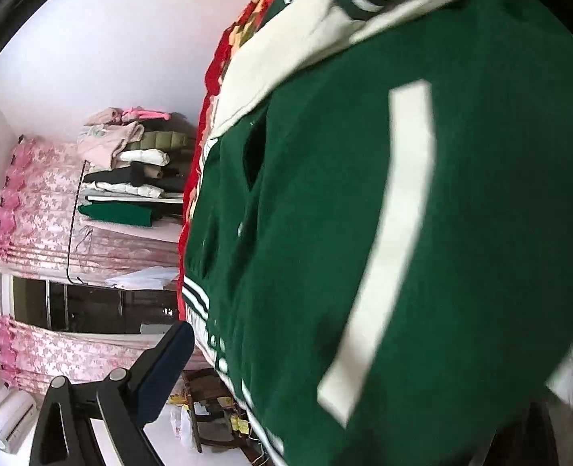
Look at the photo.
camera to the surface at 303,324 distance pls -> ~14.4 centimetres
is the camera less than 20 centimetres away from the surface at 166,360 -> yes
Which has the larger distance to the camera, the surface at 241,263 or the surface at 155,268? -> the surface at 155,268
How far into the scene is the surface at 154,167, counting from the camera? -> ~156.3 centimetres
How much is the distance from the surface at 154,167 to the surface at 155,268? -> ~78.6 centimetres
What distance separates the surface at 336,169 from the camera? -> ~13.7 centimetres
the depth at the surface at 412,193? -> ~9.1 centimetres
